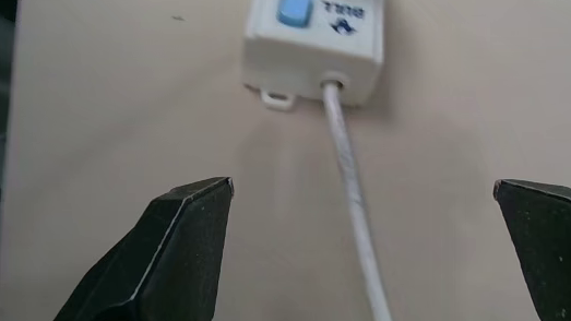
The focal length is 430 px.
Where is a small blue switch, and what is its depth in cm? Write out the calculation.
Pixel: (294, 6)
Opposite edges: (279, 4), (312, 11)
Apparent span = sqrt((312 - 279)^2 + (11 - 4)^2) = 34 px
Real span ≈ 1.4 cm
Distance = focal length * real span / apparent span = 430 * 1.4 / 34 = 17.7 cm
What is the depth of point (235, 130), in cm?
19.1
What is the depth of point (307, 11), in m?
0.181
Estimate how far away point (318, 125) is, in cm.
20.2
